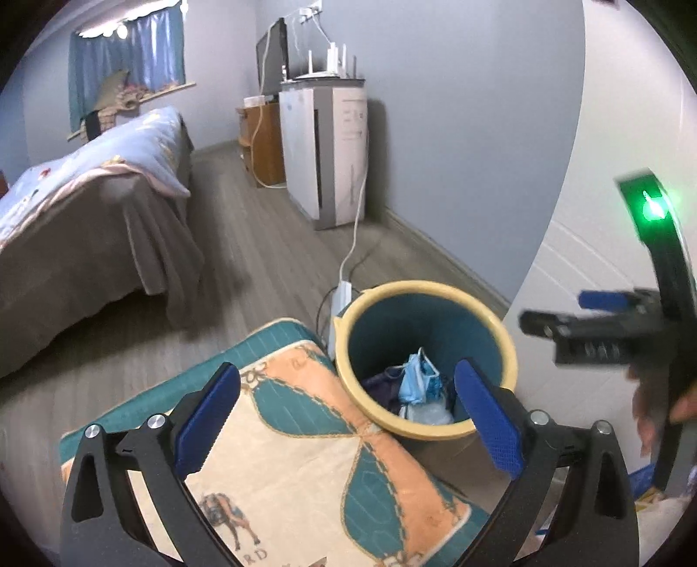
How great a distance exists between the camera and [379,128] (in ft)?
2.943

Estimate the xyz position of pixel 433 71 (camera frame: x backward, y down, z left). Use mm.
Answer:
(-558, -628, -247)

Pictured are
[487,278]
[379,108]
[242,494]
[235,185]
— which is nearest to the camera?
[242,494]

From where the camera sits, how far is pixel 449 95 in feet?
1.849

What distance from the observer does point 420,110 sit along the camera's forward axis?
0.682 meters

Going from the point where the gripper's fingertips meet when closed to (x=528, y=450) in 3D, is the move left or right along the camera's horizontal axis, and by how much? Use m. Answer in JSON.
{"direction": "right", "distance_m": 0.053}

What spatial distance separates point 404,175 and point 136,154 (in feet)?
2.836

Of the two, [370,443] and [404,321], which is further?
[404,321]

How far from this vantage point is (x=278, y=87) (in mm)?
1076

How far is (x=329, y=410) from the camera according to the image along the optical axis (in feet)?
0.984

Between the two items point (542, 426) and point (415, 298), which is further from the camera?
point (415, 298)

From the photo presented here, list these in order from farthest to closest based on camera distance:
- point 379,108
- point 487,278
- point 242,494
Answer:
1. point 379,108
2. point 487,278
3. point 242,494

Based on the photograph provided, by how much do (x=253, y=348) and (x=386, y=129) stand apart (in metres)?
0.883

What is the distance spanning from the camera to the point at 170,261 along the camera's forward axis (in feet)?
2.009

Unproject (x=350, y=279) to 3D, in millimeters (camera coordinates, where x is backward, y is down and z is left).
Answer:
(-846, -28, -5)

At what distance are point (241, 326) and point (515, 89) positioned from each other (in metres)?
0.928

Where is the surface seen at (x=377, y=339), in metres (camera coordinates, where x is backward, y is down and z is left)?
(-0.455, 0.088, -0.049)

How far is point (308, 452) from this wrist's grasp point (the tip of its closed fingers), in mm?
206

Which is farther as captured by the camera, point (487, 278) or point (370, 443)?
point (487, 278)

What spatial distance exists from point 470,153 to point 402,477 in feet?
2.378

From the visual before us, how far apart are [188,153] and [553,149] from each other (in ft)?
6.947

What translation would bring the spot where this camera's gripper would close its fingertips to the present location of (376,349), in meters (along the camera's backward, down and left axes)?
(-0.338, 0.074, -0.050)

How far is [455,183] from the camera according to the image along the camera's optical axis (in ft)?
2.284

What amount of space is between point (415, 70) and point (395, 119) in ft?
0.687

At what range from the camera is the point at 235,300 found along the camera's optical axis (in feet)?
2.536

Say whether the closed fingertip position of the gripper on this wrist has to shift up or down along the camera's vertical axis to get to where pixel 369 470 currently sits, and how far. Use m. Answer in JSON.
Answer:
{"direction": "down", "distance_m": 0.165}

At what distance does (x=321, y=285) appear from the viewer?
82.6 centimetres
